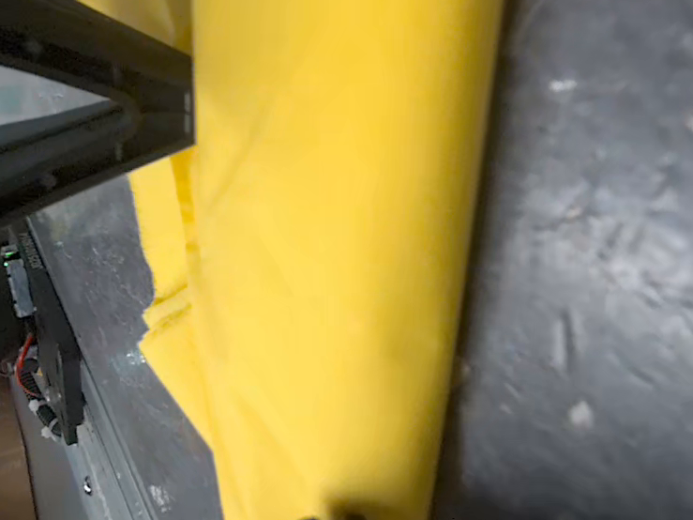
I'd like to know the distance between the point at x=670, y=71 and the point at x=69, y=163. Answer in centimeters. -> 10.8 centimeters.
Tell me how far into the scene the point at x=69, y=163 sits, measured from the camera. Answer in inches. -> 4.8 inches.
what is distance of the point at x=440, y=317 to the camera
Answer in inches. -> 3.1 inches.
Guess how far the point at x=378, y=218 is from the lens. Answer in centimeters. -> 7.8 centimeters.
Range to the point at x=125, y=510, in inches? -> 11.9 inches.
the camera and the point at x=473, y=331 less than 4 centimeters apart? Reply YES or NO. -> NO.
